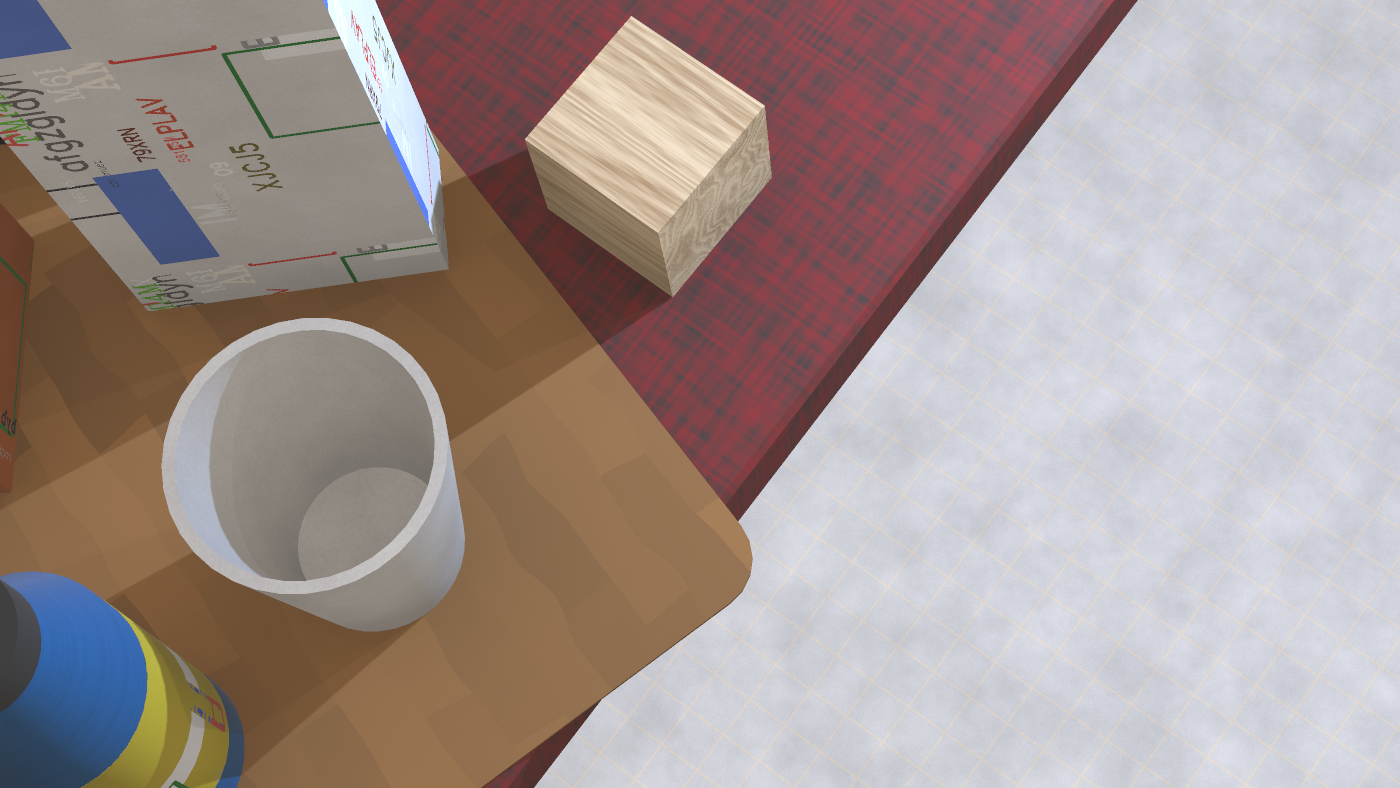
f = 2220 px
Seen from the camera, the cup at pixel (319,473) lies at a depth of 57 cm.
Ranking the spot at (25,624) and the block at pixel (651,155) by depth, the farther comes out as the block at pixel (651,155).
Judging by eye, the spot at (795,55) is 61 cm from the camera.
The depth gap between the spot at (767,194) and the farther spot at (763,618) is 87 cm.
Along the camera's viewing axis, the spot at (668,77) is 56 cm out.
